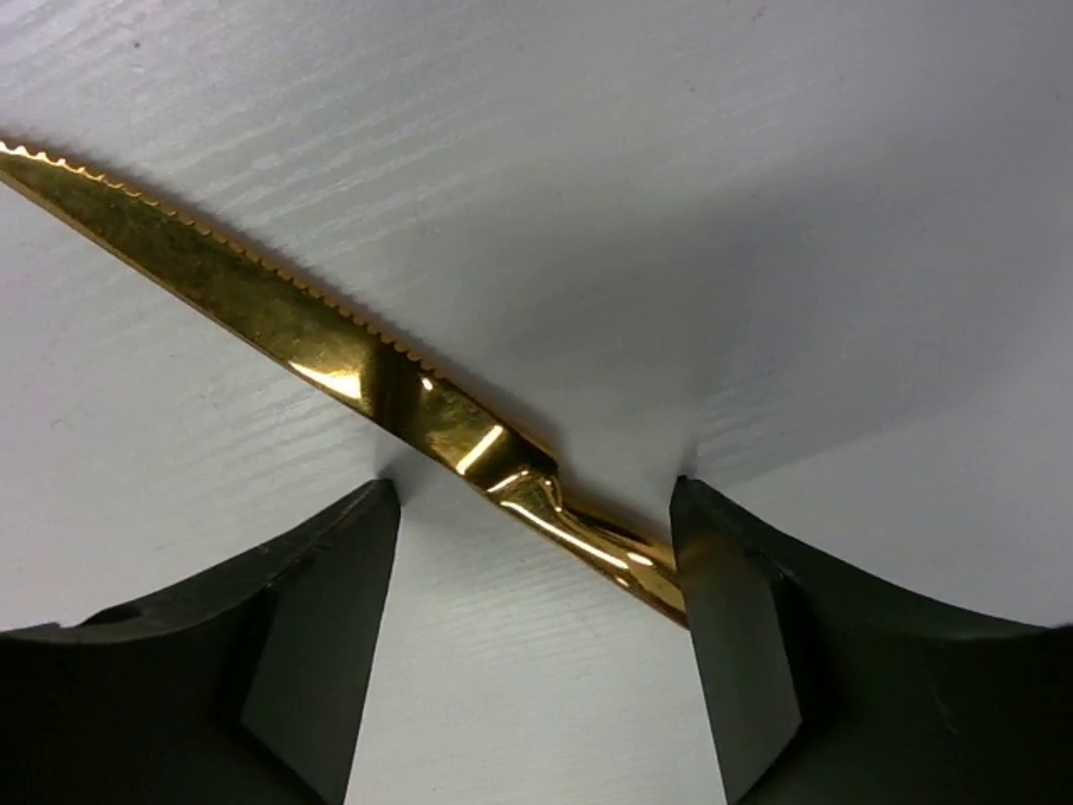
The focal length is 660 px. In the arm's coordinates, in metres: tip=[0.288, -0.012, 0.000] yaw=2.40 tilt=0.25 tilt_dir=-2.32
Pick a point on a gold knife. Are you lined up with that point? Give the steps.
Gold knife: at (277, 311)
Going straight down, the gripper lands at: (530, 492)
Error right in the image ≈ -0.045 m
Error up in the image ≈ 0.048 m
Image right, in the arm's axes = (cos(yaw), sin(yaw)) = (cos(2.40), sin(2.40)) = (-0.737, 0.675)
Image up, in the arm's axes = (-sin(yaw), cos(yaw)) = (-0.675, -0.737)
Move = error right × image right + error up × image up = -0.045 × (-0.737, 0.675) + 0.048 × (-0.675, -0.737) = (0.001, -0.066) m
Goal = tip + move = (0.288, -0.012) + (0.001, -0.066) = (0.289, -0.078) m
Length of the move = √(0.001² + (-0.066)²) = 0.066 m
Lined up (within 0.02 m)? 0.066 ≥ 0.02, so no
